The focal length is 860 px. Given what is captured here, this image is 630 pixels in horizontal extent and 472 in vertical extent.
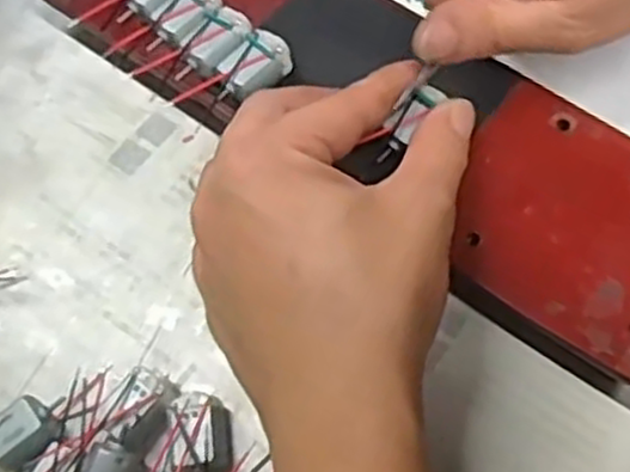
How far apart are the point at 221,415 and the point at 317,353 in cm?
8.0

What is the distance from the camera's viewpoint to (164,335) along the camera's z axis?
336 millimetres

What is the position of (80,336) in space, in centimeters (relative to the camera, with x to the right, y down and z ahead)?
(-8.9, 3.9, 34.0)

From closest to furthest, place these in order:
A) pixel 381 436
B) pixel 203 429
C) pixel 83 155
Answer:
1. pixel 381 436
2. pixel 203 429
3. pixel 83 155

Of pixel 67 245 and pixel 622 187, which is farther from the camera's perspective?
pixel 67 245

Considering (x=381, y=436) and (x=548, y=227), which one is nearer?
(x=381, y=436)

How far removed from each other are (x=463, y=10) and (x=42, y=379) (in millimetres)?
207

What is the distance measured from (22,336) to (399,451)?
0.585ft

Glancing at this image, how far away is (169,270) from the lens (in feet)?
1.135

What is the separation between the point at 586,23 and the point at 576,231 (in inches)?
2.91

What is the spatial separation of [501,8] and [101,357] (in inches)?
7.75

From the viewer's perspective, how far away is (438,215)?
0.873 feet

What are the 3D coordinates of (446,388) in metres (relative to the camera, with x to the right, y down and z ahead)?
(0.049, 0.057, 0.313)

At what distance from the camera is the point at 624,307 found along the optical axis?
28.9cm

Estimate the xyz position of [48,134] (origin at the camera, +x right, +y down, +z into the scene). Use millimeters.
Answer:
(-113, -43, 381)

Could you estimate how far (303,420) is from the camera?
0.801 ft

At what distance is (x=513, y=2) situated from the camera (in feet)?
0.991

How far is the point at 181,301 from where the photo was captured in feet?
1.116

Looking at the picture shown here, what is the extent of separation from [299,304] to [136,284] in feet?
0.388

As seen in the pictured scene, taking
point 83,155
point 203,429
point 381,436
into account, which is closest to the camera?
point 381,436

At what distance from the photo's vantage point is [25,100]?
1.280ft

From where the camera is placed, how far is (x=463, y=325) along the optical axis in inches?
12.66

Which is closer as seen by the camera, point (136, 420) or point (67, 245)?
point (136, 420)
